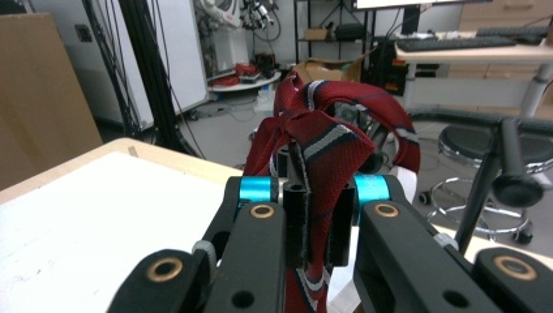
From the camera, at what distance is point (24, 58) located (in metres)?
1.39

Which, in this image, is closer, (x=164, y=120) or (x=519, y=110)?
(x=164, y=120)

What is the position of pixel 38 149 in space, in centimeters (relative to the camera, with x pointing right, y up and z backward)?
(-127.8, 3.5, -150.6)

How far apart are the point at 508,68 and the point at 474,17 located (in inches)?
18.54

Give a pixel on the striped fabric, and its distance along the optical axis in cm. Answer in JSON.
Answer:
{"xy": [326, 162], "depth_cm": 8.3}

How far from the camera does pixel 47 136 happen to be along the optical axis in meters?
1.53

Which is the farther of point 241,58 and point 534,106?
point 241,58

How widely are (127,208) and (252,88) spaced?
2386 mm

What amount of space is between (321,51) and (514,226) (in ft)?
7.54

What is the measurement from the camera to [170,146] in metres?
1.38

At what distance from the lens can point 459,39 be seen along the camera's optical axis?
46.45 inches

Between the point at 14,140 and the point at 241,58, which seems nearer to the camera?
the point at 14,140

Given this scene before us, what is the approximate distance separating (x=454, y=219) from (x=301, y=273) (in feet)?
4.28

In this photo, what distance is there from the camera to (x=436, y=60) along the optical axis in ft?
3.55

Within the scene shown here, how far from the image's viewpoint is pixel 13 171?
1.44m

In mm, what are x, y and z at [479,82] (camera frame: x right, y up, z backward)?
(1030, 372, -1433)

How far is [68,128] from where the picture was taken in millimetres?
1607

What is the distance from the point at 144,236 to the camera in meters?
0.34
